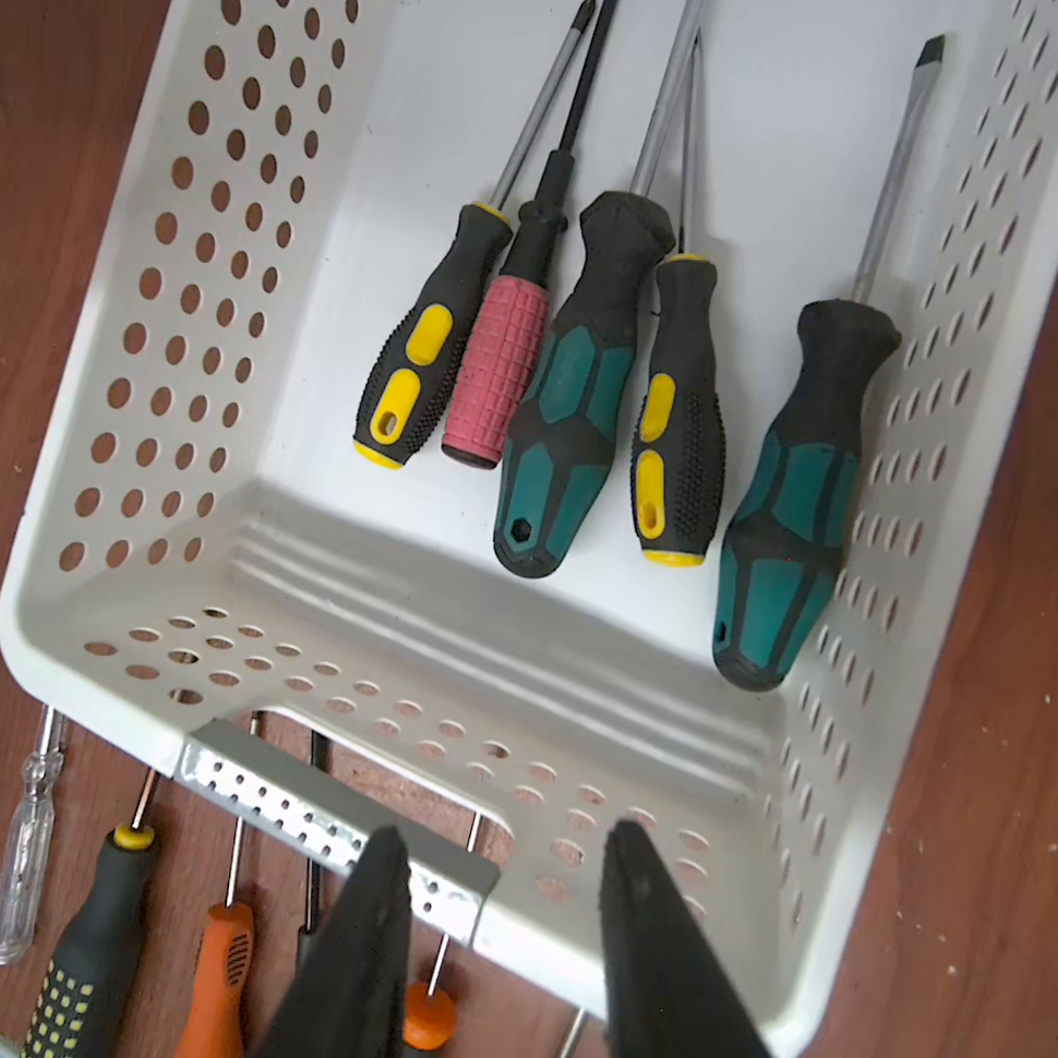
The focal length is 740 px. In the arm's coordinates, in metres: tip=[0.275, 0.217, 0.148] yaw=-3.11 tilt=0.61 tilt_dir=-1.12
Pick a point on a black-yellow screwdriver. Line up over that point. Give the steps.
Black-yellow screwdriver: pixel (412, 374)
Going straight down, the gripper lands at: (625, 661)
Gap right in the picture ≈ -0.060 m
Gap up in the picture ≈ 0.083 m
Picture right, in the arm's axes = (cos(yaw), sin(yaw)) = (cos(-3.11), sin(-3.11)) = (-1.000, -0.032)
Picture up, in the arm's axes = (-sin(yaw), cos(yaw)) = (0.032, -1.000)
Move = gap right · picture right + gap up · picture up = -0.060 · (-1.000, -0.032) + 0.083 · (0.032, -1.000) = (0.063, -0.081) m
Goal = tip + move = (0.275, 0.217) + (0.063, -0.081) = (0.338, 0.136) m
Distance to move = √(0.063² + (-0.081)²) = 0.103 m
Lined up before moving (within 0.02 m)? 0.103 ≥ 0.02, so no
